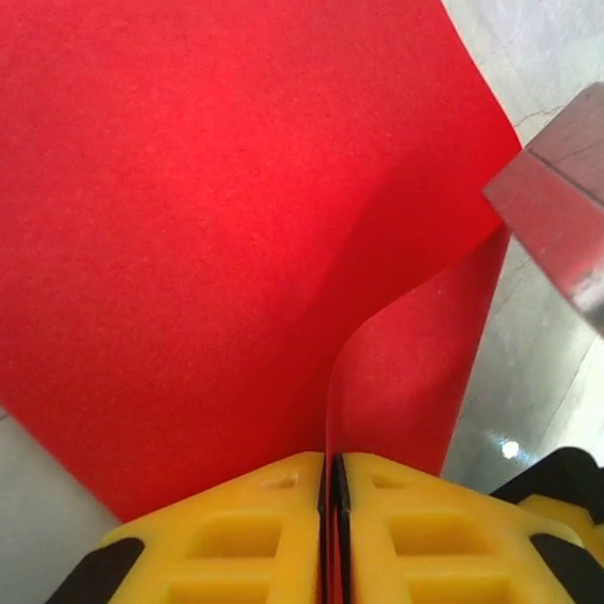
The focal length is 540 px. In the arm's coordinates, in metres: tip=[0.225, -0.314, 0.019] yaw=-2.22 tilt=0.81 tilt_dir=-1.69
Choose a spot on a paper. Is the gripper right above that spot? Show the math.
Paper: at (171, 179)
Where the gripper would land: (317, 472)
Error right in the image ≈ -0.027 m
Error up in the image ≈ 0.049 m
Image right, in the arm's axes = (cos(yaw), sin(yaw)) = (cos(-2.22), sin(-2.22)) = (-0.605, -0.797)
Image up, in the arm's axes = (-sin(yaw), cos(yaw)) = (0.797, -0.605)
Move = error right × image right + error up × image up = -0.027 × (-0.605, -0.797) + 0.049 × (0.797, -0.605) = (0.055, -0.008) m
New position = tip + move = (0.225, -0.314) + (0.055, -0.008) = (0.280, -0.322) m
Distance to move = √(0.055² + (-0.008)²) = 0.056 m
Lined up (within 0.02 m)? 0.056 ≥ 0.02, so no
